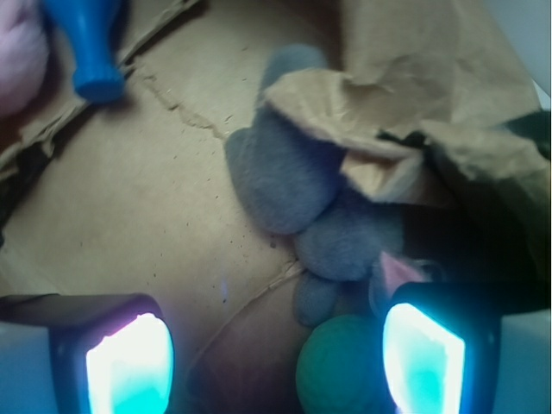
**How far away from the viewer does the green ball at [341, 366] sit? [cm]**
8.6

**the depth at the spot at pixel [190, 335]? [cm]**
11.4

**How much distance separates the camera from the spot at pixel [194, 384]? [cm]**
11.2

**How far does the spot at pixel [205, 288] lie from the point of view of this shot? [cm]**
11.6

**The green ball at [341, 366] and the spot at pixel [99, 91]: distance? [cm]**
12.6

